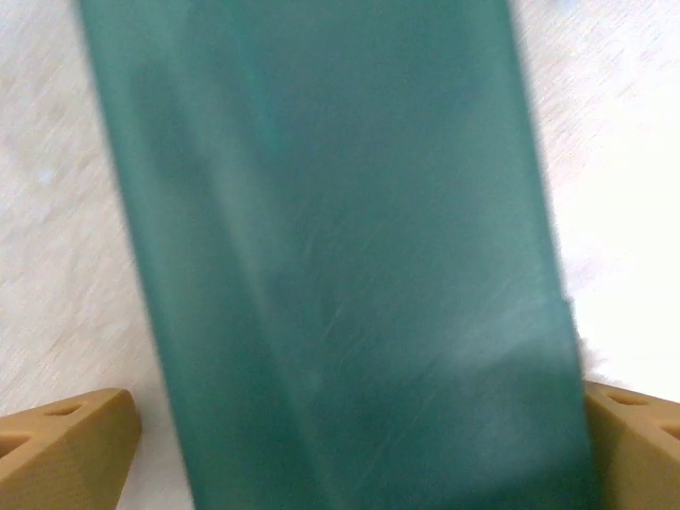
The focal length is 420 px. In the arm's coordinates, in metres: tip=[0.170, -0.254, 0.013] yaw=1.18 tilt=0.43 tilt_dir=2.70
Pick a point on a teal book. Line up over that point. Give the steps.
Teal book: at (340, 266)
Where the gripper would land: (345, 409)
Gap right in the picture: about -0.002 m
Gap up in the picture: about 0.033 m
Picture right, in the arm's axes = (cos(yaw), sin(yaw)) = (cos(1.18), sin(1.18)) = (0.381, 0.925)
Picture up, in the arm's axes = (-sin(yaw), cos(yaw)) = (-0.925, 0.381)
Move = gap right * picture right + gap up * picture up = -0.002 * (0.381, 0.925) + 0.033 * (-0.925, 0.381) = (-0.031, 0.011) m
Goal = tip + move = (0.170, -0.254) + (-0.031, 0.011) = (0.139, -0.243) m
Distance to move = sqrt((-0.031)^2 + 0.011^2) = 0.033 m
Already lined up (within 0.02 m)? 0.033 >= 0.02, so no
